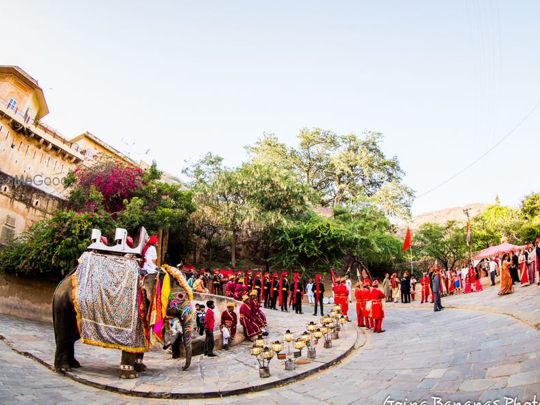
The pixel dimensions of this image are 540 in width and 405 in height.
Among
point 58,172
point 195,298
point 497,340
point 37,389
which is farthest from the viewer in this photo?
point 58,172

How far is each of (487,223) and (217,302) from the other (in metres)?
32.5

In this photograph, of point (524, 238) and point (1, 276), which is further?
point (524, 238)

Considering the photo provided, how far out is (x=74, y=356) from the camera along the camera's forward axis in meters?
7.86

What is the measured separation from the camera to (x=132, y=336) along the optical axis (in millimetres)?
6840

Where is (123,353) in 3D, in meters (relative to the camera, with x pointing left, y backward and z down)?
(2.93, -6.95, 3.03)

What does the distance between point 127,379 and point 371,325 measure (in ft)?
24.5

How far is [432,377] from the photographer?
567 cm

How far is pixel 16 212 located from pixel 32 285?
3.89 m

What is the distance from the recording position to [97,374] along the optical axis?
6909 millimetres

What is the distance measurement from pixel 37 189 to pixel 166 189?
261 inches

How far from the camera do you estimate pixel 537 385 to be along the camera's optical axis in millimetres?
4475

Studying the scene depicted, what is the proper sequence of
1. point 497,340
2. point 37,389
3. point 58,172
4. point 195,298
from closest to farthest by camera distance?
1. point 37,389
2. point 497,340
3. point 195,298
4. point 58,172

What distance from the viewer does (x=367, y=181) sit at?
35266mm

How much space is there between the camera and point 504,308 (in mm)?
9725

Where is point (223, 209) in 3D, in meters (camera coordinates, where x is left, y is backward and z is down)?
(3.30, -24.25, 0.49)

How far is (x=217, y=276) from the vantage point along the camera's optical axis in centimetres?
1850

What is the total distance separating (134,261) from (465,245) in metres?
33.2

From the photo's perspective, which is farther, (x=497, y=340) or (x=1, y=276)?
(x=1, y=276)

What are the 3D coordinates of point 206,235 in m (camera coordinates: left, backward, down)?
(5.18, -27.95, 2.66)

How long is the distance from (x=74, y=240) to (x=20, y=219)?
450 centimetres

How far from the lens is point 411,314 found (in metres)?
13.0

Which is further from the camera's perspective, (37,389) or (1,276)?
(1,276)
